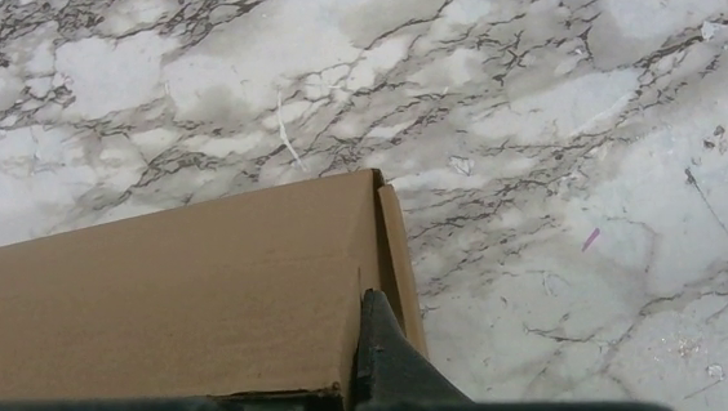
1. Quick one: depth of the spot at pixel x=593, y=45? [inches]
around 9.8 inches
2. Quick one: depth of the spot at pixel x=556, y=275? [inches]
around 9.6 inches
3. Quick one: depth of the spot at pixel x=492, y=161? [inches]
around 9.9 inches
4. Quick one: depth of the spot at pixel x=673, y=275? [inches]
around 9.3 inches
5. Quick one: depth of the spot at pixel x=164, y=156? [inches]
around 10.8 inches
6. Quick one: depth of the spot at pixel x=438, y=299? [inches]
around 9.8 inches
